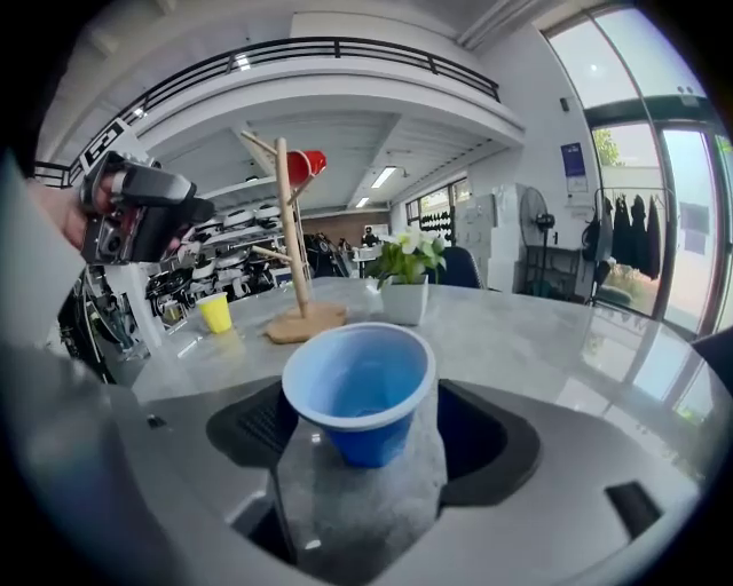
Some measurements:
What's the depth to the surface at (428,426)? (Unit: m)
0.109 m
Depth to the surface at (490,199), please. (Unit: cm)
223.6 cm
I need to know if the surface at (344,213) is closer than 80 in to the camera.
Nope
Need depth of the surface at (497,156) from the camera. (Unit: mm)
2120 mm
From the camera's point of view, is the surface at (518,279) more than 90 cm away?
Yep
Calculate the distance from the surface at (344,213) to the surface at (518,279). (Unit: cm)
456.3 cm
